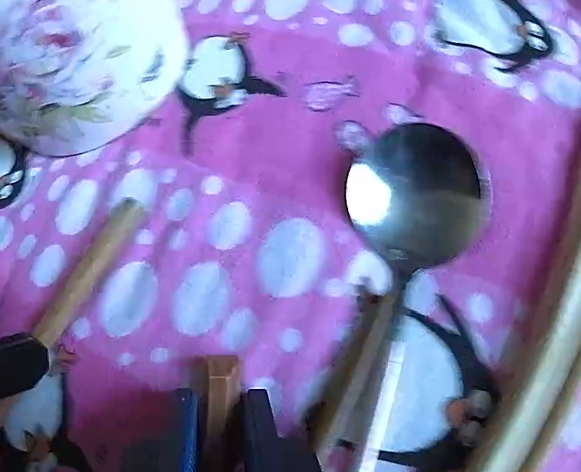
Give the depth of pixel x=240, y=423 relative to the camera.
About 11 centimeters

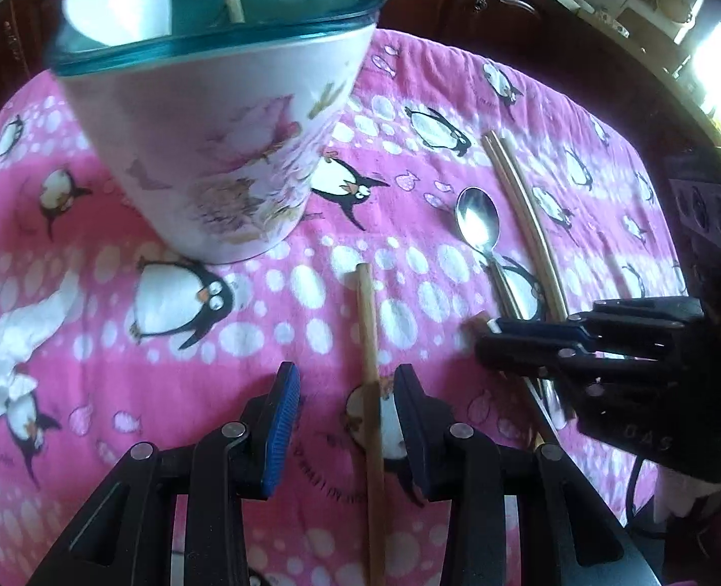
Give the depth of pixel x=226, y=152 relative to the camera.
About 8 centimeters

